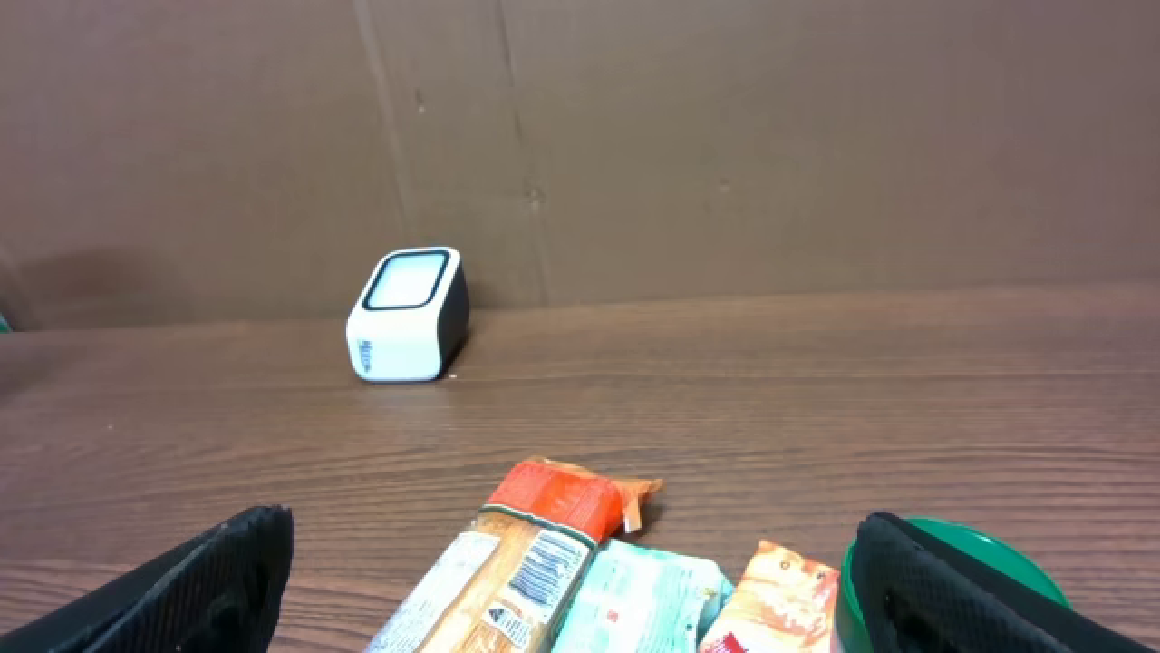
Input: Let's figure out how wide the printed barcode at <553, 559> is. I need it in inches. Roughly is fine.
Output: About 1 inch
